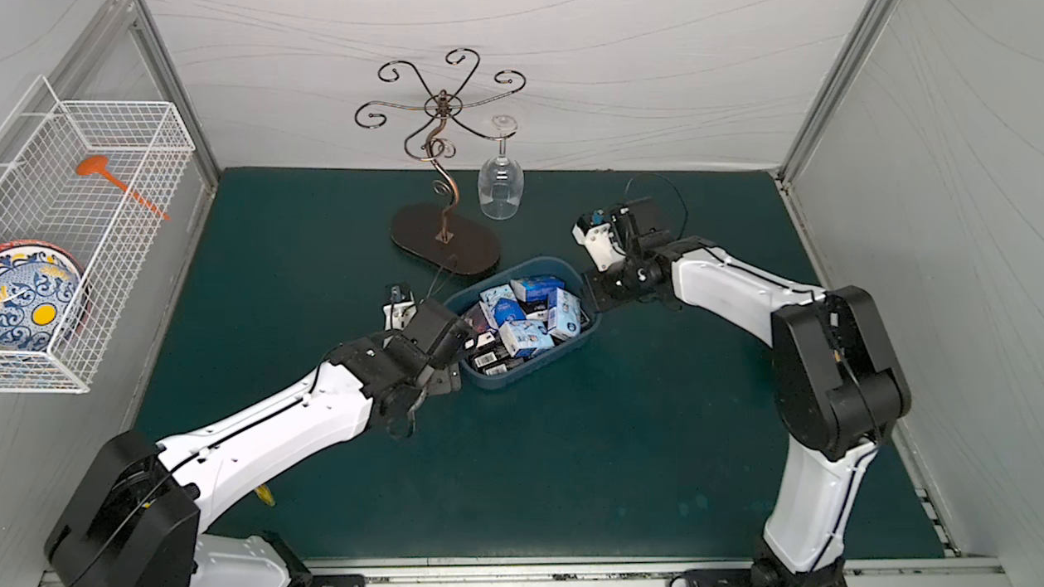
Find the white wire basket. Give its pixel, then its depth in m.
(31, 269), 0.631 m
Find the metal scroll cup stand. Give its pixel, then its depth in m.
(447, 235), 1.111 m
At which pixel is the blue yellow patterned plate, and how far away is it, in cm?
(13, 296), 63.2 cm
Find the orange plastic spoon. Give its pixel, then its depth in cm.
(94, 164), 79.4 cm
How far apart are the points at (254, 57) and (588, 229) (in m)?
0.642
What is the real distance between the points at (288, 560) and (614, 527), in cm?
42.8
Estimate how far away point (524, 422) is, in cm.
90.8
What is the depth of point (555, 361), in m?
0.950
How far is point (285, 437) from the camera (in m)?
0.504
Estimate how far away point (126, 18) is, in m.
0.928
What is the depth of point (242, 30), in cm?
100.5
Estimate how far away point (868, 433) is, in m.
0.528
